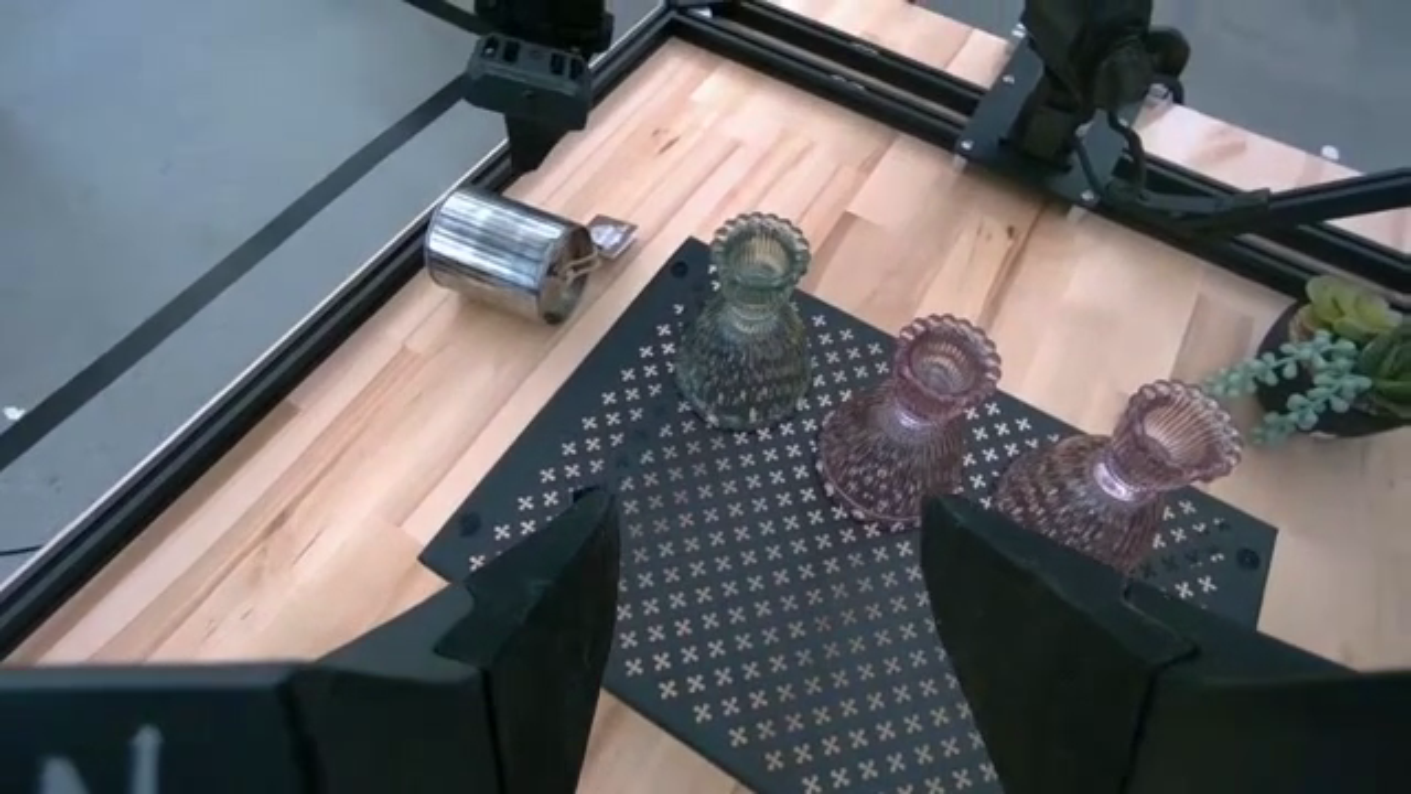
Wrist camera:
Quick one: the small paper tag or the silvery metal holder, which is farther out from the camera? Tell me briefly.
The small paper tag is the farther one.
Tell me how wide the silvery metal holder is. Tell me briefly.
0.072 metres wide.
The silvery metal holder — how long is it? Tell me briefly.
I'd say 0.113 metres.
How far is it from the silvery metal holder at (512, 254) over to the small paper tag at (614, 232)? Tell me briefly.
Straight line: 0.109 metres.
